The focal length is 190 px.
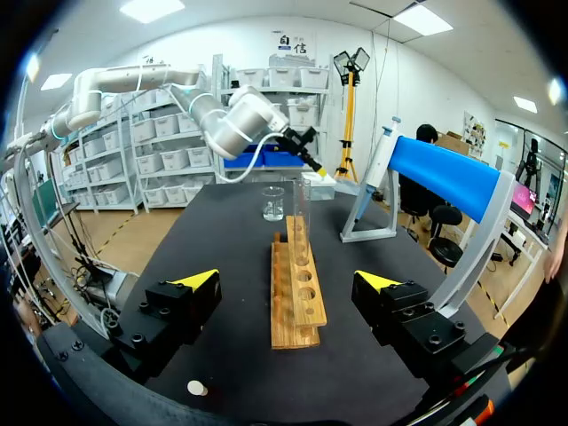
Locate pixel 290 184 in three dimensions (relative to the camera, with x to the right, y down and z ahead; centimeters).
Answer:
(1.3, -10.2, 79.9)

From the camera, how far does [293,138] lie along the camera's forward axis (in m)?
0.543

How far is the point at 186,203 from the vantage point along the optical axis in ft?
6.767

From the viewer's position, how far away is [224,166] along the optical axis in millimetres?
1898

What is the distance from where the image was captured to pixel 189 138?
214.0cm

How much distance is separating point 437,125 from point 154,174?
14.485 feet

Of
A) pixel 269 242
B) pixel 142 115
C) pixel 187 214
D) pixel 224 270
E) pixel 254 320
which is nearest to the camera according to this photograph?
pixel 254 320

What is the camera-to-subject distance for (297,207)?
0.221m

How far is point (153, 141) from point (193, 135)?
0.559m

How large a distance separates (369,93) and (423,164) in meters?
2.577

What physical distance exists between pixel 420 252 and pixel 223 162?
191.1 cm

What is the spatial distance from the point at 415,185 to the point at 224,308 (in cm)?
170.7

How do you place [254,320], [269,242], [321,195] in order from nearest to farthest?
[254,320]
[269,242]
[321,195]

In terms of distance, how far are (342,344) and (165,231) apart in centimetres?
206.7

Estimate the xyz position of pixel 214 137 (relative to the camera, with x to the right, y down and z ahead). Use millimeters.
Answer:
(-185, -179, 425)

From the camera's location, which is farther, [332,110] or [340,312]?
[332,110]

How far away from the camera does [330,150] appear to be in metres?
2.418

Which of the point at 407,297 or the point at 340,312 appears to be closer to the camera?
the point at 407,297

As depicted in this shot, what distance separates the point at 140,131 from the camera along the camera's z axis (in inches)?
61.19

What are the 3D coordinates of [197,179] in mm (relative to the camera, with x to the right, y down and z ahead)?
(-1134, -356, 2151)

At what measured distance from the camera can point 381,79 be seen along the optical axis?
1.982 m

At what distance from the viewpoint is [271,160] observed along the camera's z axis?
186.7 cm

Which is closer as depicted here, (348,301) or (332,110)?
(348,301)
